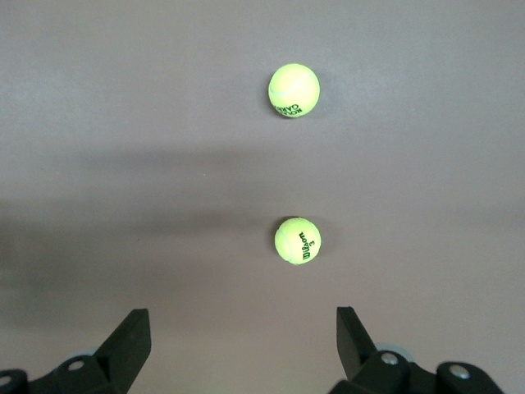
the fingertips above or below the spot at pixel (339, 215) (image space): Below.
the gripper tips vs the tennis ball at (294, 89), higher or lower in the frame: Lower.
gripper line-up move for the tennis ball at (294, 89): 51 millimeters right, 168 millimeters up.
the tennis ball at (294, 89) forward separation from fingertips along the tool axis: 257 millimeters.
